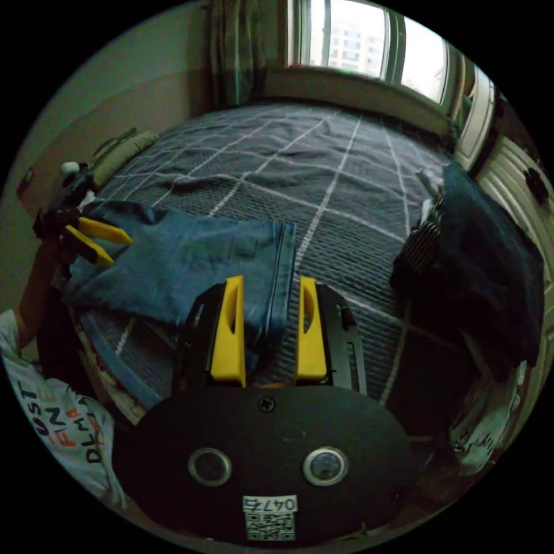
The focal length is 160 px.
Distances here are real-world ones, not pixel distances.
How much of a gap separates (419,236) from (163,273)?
49.3 centimetres

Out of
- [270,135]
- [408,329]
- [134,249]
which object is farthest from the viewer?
[270,135]

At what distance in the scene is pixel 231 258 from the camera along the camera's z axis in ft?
0.989

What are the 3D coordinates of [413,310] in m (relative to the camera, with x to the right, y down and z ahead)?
(0.269, 0.057, 0.256)

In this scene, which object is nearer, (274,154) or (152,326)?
(152,326)

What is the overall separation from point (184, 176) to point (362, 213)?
59.5cm

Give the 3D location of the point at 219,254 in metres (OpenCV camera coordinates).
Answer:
(-0.119, -0.054, 0.305)

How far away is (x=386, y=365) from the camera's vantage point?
22.1 cm

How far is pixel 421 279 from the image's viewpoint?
0.233 m

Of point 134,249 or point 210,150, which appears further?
point 210,150

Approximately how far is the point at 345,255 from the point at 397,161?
27.86 inches

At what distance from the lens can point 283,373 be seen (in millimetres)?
226

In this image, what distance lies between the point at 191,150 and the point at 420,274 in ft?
3.151

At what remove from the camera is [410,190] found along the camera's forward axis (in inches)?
16.41

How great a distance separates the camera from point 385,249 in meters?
0.316

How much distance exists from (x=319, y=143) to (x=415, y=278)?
70.9cm

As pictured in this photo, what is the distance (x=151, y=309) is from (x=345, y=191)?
55.2 centimetres

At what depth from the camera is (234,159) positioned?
0.487 metres

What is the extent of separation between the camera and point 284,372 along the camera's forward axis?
0.226 m

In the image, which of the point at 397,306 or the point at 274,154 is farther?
the point at 274,154

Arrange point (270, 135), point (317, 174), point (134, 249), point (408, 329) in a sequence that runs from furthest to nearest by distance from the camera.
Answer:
point (270, 135), point (317, 174), point (134, 249), point (408, 329)

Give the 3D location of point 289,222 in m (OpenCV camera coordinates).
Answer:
(0.023, -0.133, 0.349)

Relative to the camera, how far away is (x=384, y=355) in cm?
22.9
